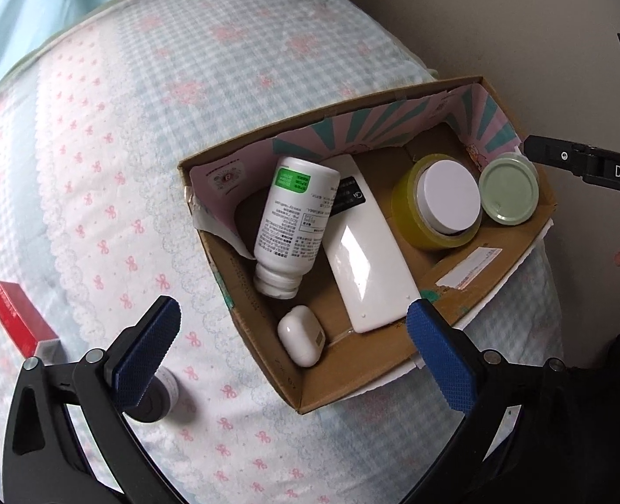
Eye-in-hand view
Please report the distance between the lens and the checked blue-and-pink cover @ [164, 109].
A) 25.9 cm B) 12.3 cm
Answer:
A
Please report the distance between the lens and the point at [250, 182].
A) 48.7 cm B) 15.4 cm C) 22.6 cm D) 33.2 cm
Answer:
C
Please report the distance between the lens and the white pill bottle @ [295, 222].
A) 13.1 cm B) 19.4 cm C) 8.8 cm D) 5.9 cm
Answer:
B
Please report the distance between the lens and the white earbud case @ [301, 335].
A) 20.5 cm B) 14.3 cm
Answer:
A
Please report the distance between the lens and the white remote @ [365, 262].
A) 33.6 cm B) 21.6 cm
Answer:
B
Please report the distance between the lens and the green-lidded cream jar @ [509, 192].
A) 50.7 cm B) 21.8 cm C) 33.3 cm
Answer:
B
